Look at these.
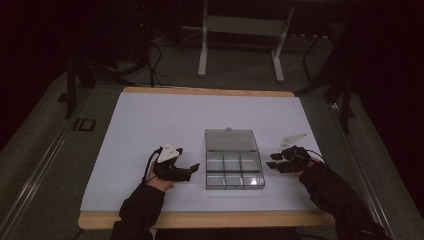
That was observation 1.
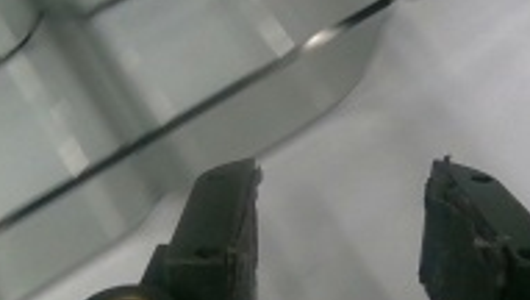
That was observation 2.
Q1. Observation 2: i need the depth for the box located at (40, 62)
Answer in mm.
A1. approx. 164 millimetres

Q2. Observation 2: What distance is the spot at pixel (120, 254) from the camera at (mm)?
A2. approx. 147 millimetres

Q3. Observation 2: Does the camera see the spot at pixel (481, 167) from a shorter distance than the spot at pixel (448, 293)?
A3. no

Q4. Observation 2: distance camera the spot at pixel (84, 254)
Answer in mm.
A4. approx. 147 millimetres

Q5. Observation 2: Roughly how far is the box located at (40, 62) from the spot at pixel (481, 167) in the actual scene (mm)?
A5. approx. 121 millimetres

